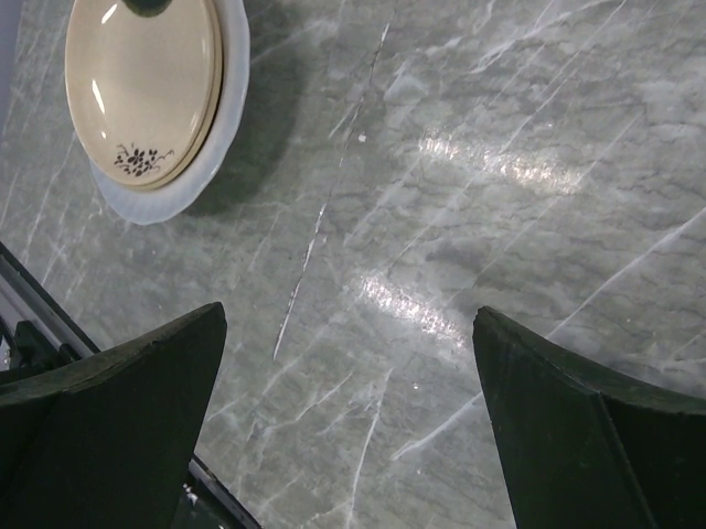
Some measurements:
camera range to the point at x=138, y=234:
36.3 centimetres
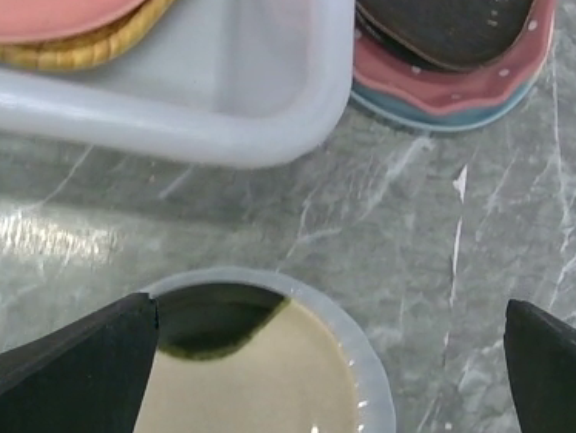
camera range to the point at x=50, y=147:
33.1 centimetres
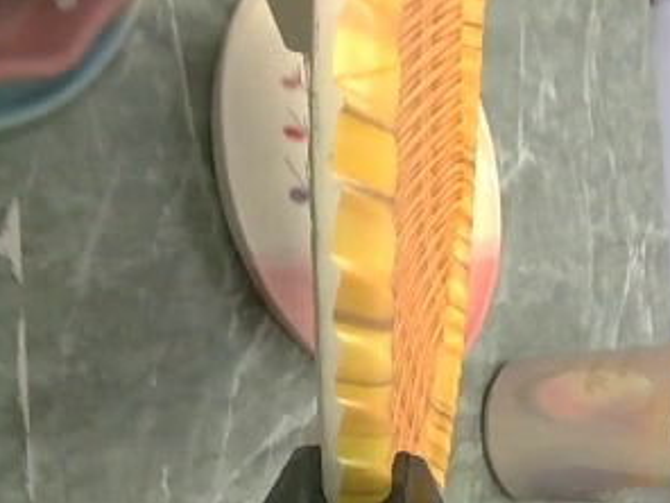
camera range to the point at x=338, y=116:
10.0 centimetres
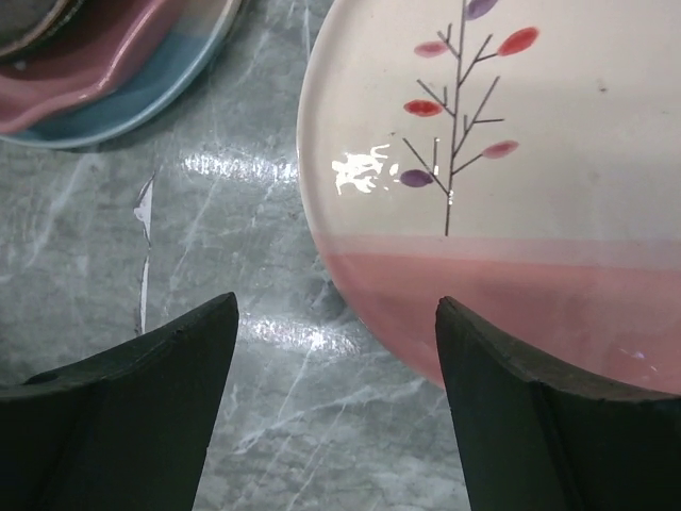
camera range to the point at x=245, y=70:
18.5 centimetres
